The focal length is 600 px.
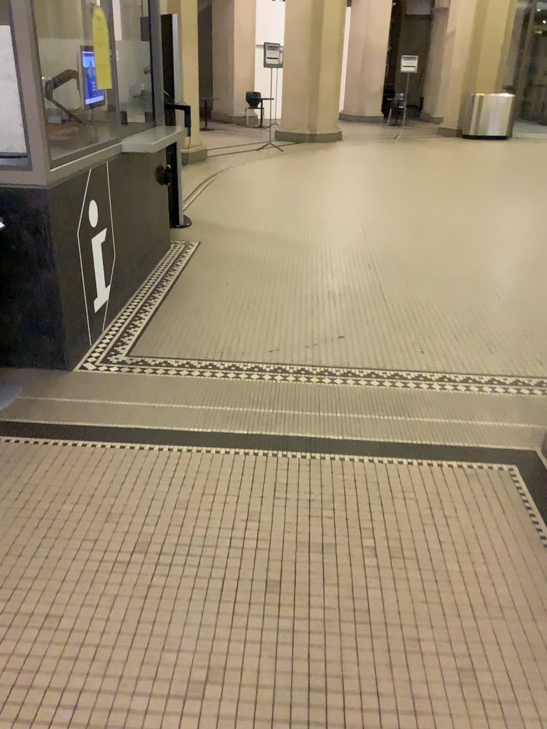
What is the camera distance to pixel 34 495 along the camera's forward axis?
2219 mm

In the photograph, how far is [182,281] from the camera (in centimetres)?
441

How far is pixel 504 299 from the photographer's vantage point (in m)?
4.31

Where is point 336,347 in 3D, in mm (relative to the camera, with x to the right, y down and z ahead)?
(368, -53, 3484)

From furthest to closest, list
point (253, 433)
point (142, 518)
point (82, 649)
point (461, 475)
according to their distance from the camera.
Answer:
point (253, 433)
point (461, 475)
point (142, 518)
point (82, 649)

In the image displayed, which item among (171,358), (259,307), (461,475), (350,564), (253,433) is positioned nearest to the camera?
(350,564)

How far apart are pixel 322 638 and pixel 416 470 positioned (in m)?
0.93

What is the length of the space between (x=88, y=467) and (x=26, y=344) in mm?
1003

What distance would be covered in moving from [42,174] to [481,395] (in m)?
2.32

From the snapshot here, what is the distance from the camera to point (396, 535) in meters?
2.09

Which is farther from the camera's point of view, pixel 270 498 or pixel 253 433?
pixel 253 433

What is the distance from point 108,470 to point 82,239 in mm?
1355

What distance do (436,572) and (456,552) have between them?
0.42 feet

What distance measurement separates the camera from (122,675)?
5.16 ft

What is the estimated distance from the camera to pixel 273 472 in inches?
94.8

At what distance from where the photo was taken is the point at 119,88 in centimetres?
460

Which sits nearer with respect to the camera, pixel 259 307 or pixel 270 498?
pixel 270 498

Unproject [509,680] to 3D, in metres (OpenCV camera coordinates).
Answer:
(0.63, 0.86, 1.60)

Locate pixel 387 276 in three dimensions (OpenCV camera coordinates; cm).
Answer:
(89, -62, 467)

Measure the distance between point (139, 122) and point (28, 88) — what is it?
2.03m

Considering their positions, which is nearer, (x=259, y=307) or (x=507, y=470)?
(x=507, y=470)

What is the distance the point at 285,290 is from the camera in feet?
14.2

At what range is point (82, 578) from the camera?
187cm
